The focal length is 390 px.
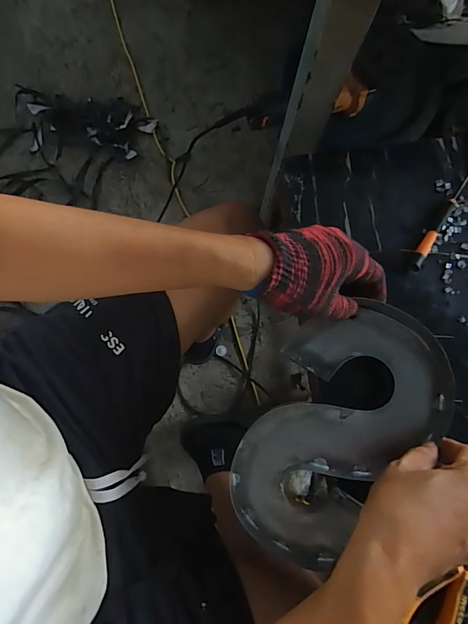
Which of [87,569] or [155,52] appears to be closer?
[87,569]

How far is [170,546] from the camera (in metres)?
0.458

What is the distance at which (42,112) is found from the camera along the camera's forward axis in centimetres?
105.3

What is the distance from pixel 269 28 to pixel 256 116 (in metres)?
0.538

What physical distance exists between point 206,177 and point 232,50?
34.4 centimetres

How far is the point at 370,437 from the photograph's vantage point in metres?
0.403

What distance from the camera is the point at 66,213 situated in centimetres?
31.6

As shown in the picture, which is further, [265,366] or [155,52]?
[155,52]

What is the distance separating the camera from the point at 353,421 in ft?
1.337

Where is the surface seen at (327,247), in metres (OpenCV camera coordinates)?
(0.081, -0.056, 0.344)

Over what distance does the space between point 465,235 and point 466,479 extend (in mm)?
274

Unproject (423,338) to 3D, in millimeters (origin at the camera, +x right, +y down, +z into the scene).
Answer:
(195, 28, 411)

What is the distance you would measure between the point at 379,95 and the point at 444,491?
2.240 feet

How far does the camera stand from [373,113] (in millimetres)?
745

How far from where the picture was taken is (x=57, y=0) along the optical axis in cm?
116.1

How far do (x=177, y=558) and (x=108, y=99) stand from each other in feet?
3.572

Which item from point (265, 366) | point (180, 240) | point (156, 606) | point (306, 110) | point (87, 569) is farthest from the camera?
point (265, 366)

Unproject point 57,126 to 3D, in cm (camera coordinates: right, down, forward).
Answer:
(-47.7, -50.1, 105.6)

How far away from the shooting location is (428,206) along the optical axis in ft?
1.482

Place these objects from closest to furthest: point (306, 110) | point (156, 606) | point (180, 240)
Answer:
point (180, 240) < point (156, 606) < point (306, 110)

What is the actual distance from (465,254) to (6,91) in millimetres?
1197

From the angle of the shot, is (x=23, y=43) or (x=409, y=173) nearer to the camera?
(x=409, y=173)

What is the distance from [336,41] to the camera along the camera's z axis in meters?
0.430
